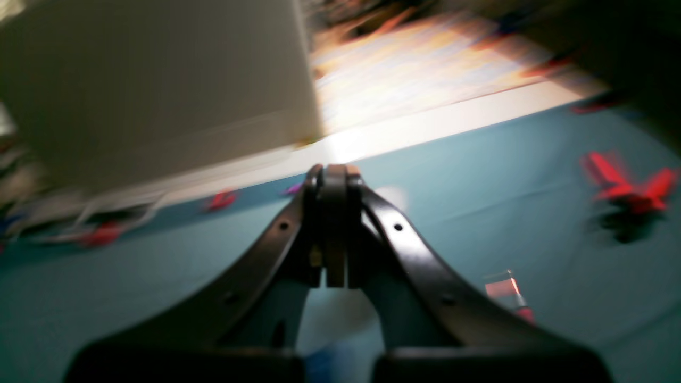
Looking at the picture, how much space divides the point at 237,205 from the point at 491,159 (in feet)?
1.65

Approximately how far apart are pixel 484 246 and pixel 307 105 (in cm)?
43.8

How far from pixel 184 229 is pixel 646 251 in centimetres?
73.5

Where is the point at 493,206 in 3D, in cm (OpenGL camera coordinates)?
(25.2, -2.3, -48.3)

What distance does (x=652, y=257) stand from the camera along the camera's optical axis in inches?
15.09

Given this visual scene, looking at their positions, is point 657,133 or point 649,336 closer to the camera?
point 649,336

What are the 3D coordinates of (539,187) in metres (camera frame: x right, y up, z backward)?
(0.336, 0.008, -0.492)

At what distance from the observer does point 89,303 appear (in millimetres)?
476

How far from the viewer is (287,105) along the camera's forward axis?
62.0 centimetres

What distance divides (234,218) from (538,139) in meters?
0.61

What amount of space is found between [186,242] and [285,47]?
0.41 m

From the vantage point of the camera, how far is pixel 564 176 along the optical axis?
49.7 cm

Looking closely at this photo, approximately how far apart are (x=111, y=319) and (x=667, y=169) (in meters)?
0.92

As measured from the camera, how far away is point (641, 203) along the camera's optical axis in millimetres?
433

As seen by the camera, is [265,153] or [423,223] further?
[265,153]

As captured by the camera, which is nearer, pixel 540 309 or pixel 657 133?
pixel 540 309

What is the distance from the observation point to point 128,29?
49.4 cm

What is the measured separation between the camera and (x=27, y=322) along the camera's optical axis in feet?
1.52

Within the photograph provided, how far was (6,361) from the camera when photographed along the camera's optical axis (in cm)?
41.9

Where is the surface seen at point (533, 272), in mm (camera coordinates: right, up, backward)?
(264, -111, -398)

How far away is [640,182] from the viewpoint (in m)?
0.46
